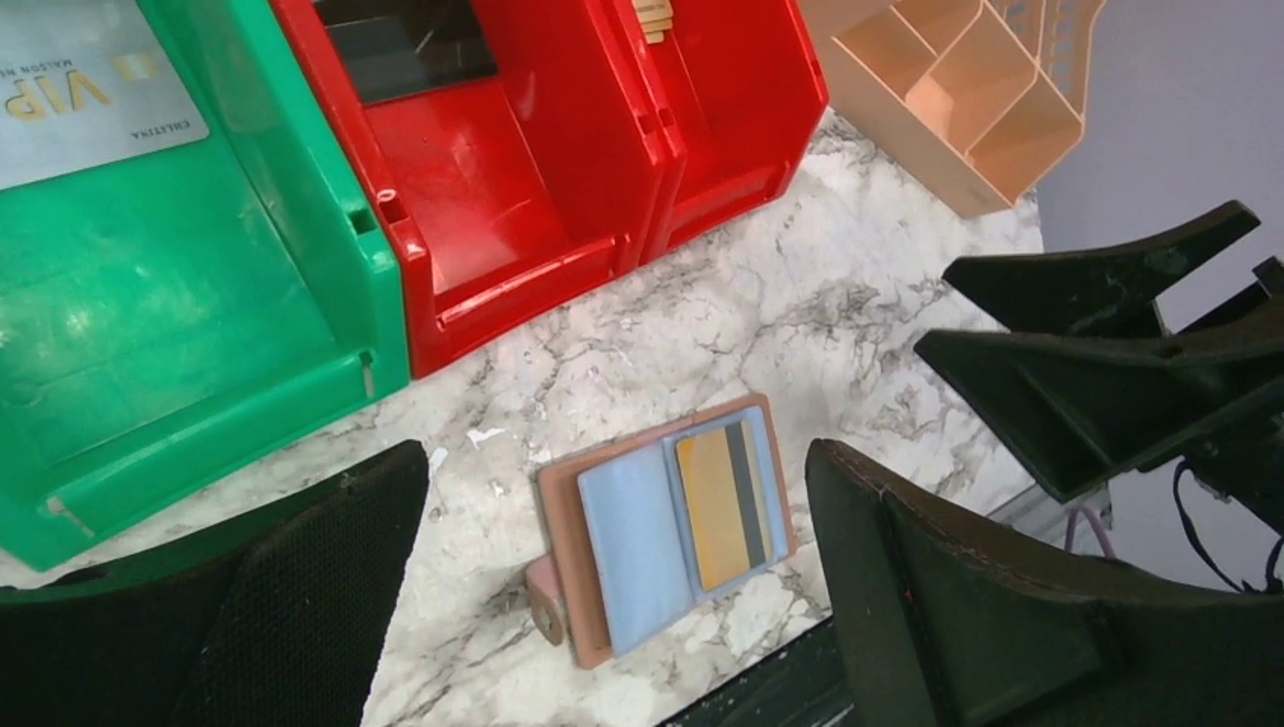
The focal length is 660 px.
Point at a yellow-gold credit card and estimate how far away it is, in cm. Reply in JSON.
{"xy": [715, 453], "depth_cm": 37.0}
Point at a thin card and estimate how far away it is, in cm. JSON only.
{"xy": [96, 102], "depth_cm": 22.3}
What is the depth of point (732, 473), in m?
0.38
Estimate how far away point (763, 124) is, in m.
0.36
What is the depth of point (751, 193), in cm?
36.4
